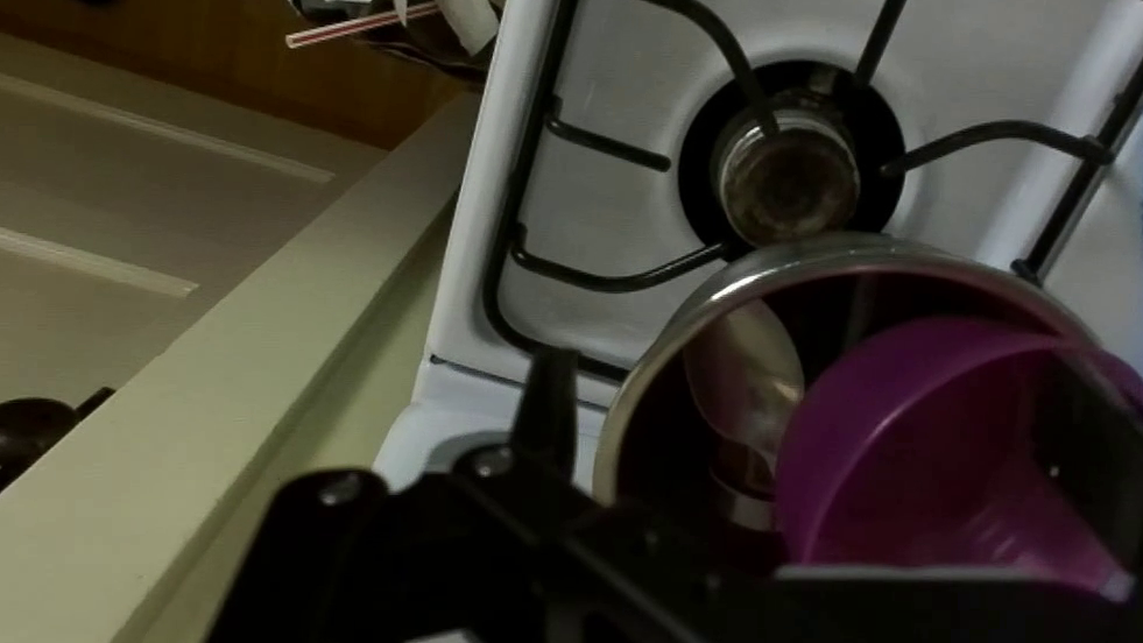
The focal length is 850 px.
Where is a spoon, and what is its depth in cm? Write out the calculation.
Position in the image: (745, 375)
Edges: (705, 419), (798, 361)
Apparent size = sqrt((798 - 705)^2 + (419 - 361)^2) = 110 px
True size: about 3.9 cm
Distance = focal length * true size / apparent size = 850 * 3.9 / 110 = 30.1 cm
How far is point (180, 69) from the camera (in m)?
1.30
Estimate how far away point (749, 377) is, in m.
0.30
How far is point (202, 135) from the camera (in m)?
1.16
